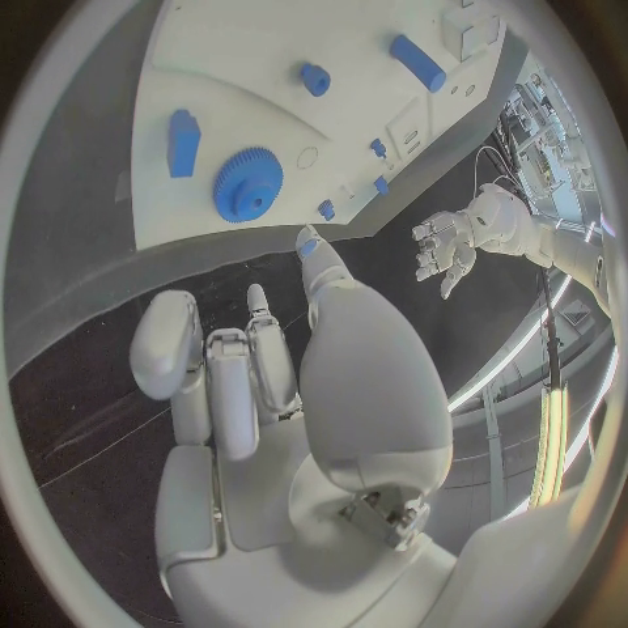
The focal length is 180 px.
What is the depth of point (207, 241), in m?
0.171
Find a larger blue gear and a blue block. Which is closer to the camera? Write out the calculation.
Larger blue gear: pixel (249, 182), depth ≈ 11.5 cm
Blue block: pixel (179, 143), depth ≈ 5.3 cm
Comparison: 5.3 < 11.5
Answer: blue block
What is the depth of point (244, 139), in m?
0.097
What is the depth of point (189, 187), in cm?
10.2
